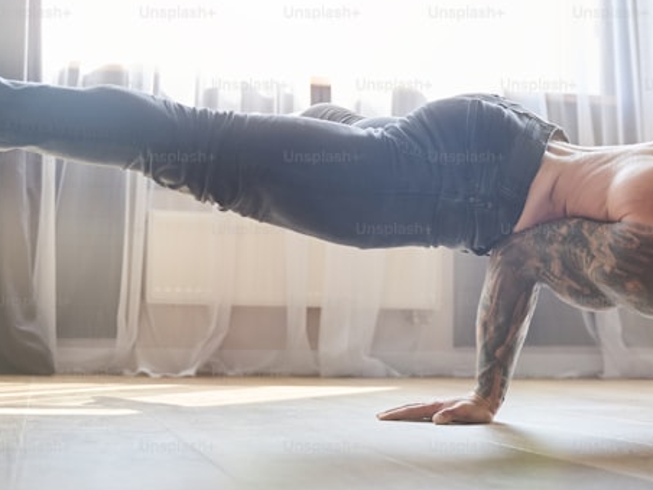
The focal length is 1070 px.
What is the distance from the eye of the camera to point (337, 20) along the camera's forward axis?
3.60 m

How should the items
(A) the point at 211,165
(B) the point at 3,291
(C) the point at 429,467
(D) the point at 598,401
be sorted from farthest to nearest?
(B) the point at 3,291 → (D) the point at 598,401 → (A) the point at 211,165 → (C) the point at 429,467

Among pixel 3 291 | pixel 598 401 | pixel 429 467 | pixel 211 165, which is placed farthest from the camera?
pixel 3 291

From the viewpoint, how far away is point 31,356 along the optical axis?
323 cm

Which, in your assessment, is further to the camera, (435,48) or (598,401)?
(435,48)

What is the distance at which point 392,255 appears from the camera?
3.51 meters

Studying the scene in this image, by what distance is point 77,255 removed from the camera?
3.44 m

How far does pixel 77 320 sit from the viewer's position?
3.43 m

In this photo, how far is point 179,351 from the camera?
3372 millimetres

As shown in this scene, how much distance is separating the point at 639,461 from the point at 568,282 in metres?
0.48

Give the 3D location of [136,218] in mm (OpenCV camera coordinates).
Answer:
(-607, -83, 3407)

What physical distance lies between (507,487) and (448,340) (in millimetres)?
2568

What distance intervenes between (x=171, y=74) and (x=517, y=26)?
1.23 m

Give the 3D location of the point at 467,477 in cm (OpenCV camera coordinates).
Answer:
(14, 23, 108)

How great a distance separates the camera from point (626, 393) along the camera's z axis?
2758 millimetres

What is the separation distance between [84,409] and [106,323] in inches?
60.9

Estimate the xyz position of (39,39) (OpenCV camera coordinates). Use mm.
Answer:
(-910, -651, 3390)

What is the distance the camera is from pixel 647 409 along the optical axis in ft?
7.12

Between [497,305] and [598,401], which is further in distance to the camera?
[598,401]

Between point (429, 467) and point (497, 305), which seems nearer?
point (429, 467)

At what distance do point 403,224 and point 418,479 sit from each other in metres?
0.76

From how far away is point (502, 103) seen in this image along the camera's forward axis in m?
1.86

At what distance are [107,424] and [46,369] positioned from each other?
5.55 ft
